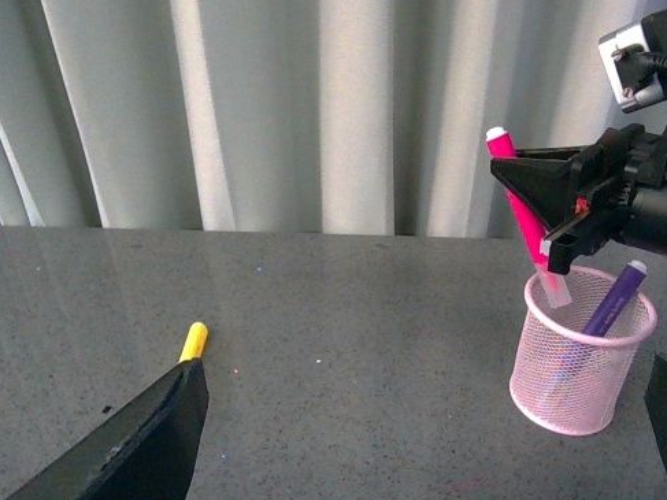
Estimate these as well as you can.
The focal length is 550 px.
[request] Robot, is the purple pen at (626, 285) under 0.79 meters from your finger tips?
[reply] yes
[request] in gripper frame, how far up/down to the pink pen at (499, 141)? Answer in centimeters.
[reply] The up/down offset of the pink pen at (499, 141) from the tool axis, in the gripper frame, is 2.9 centimeters down.
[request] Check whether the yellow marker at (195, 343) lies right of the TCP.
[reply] no
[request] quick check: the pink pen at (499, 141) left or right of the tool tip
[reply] It's right for the pink pen at (499, 141).
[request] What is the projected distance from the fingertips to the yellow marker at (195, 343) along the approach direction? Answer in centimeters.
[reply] Estimated 29.3 centimeters.
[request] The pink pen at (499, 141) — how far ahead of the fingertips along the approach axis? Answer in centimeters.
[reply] Around 23.3 centimeters to go.
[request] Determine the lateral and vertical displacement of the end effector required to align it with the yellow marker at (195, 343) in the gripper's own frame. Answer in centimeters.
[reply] Go 15.7 centimeters to the left and 22.4 centimeters down.
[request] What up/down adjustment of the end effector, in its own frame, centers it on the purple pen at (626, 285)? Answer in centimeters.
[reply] The up/down move of the end effector in its own frame that lines it up with the purple pen at (626, 285) is 13.6 centimeters down.
